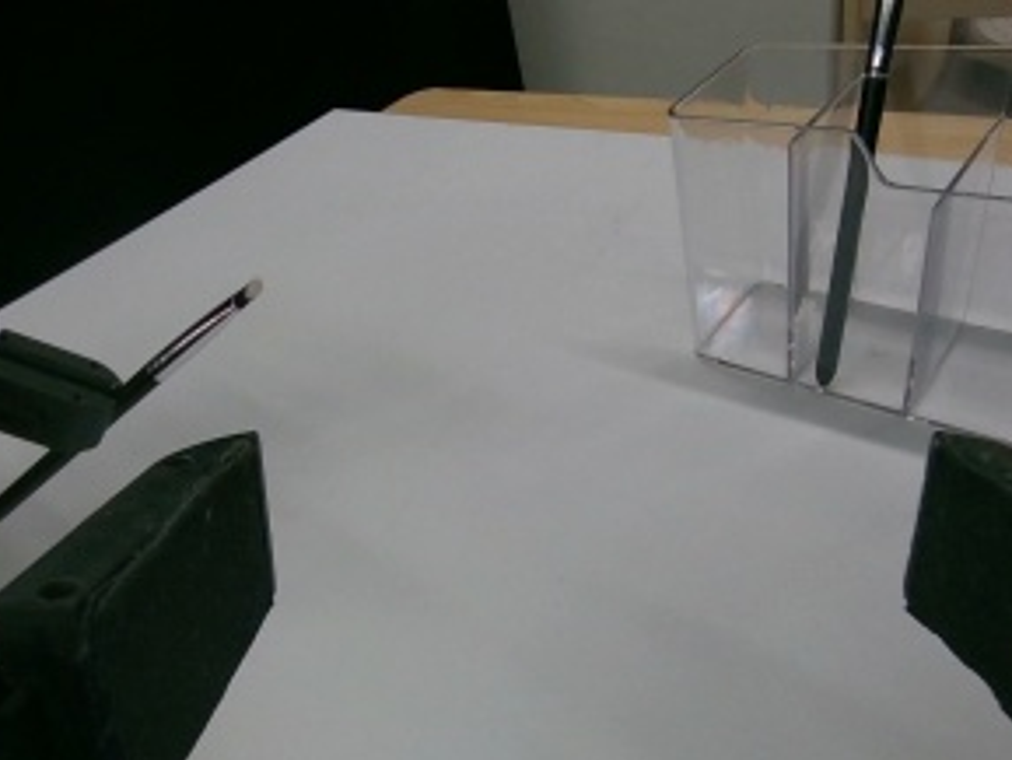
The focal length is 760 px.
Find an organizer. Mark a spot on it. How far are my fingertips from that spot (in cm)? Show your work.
Where the fingertips would meet: at (580, 464), depth ≈ 11.2 cm
Organizer: at (1010, 173), depth ≈ 24.2 cm
Forward = object depth - fingertip depth = 24.2 - 11.2 = 13.0 cm
Right of the fingertips ≈ 14.8 cm
Down from the fingertips ≈ -8.5 cm
Distance = sqrt(forward^2 + right^2 + down^2) = sqrt(13.0^2 + 14.8^2 + (-8.5)^2) = 21.5 cm
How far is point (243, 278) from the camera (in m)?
0.457
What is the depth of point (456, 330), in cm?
36.3
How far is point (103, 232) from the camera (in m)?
1.258
